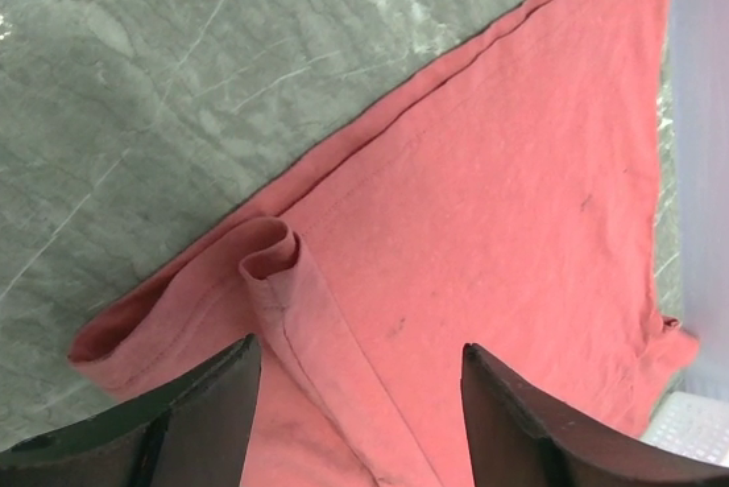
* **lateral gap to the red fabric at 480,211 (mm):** right: 61
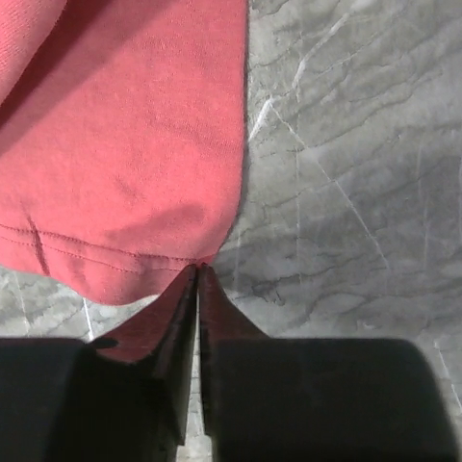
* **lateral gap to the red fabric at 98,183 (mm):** left: 40
